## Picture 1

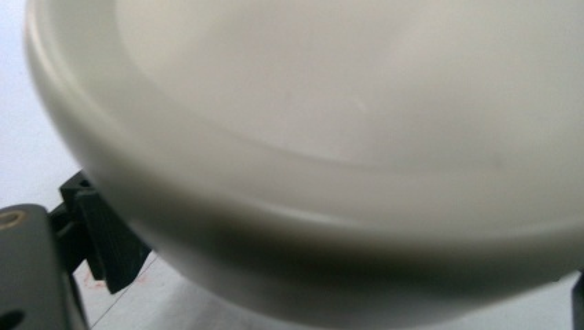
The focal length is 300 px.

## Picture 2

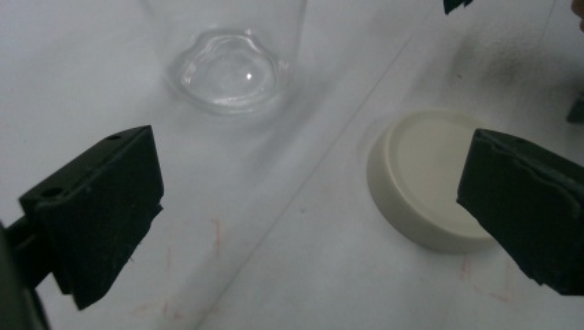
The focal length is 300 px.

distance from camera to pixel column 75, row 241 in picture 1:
7.0 cm
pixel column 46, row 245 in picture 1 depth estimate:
6.0 cm
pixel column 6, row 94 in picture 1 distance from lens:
16.7 cm
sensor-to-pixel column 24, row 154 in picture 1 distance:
14.8 cm
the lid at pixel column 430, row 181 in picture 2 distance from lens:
15.4 cm
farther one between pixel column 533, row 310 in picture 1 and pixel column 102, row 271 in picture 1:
Pixel column 533, row 310 in picture 1
